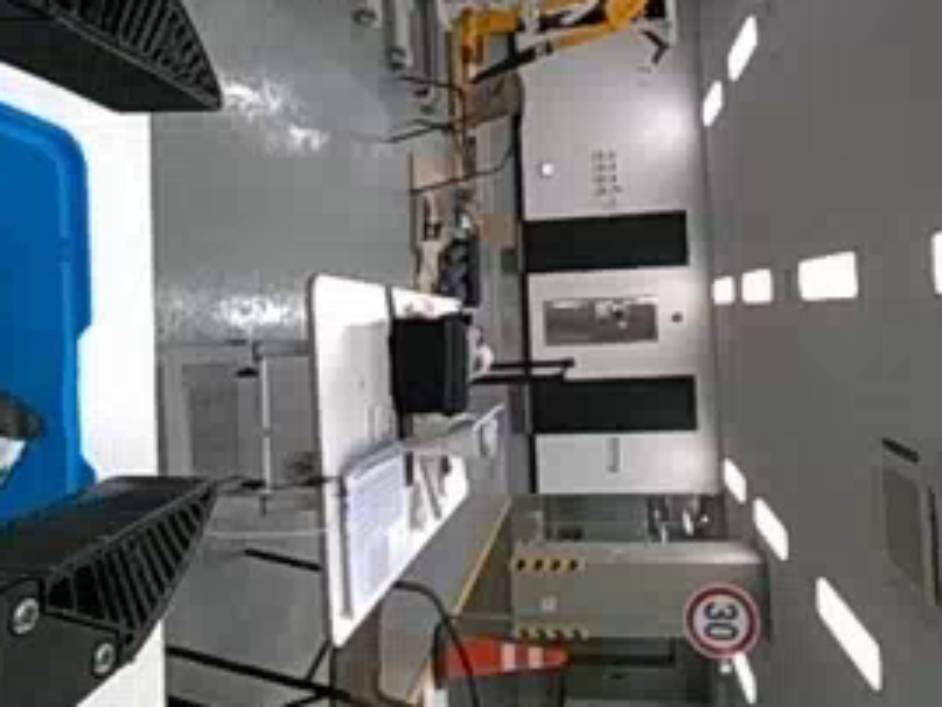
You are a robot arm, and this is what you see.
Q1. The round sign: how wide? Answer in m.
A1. It's about 0.45 meters across.

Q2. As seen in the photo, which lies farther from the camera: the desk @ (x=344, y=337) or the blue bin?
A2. The more distant is the desk.

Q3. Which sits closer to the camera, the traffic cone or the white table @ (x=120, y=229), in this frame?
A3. The white table, it seems.

